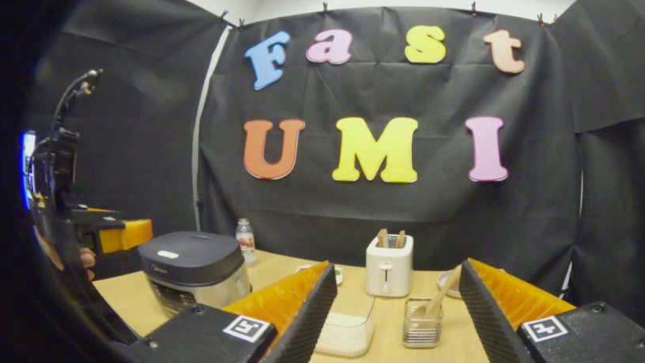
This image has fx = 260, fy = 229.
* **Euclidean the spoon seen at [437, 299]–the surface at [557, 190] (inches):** 32.3
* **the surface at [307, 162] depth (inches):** 43.8
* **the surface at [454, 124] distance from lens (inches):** 36.0
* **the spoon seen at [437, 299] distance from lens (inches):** 15.7
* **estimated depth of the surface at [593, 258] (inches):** 19.8
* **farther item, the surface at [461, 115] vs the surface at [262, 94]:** surface at [262, 94]
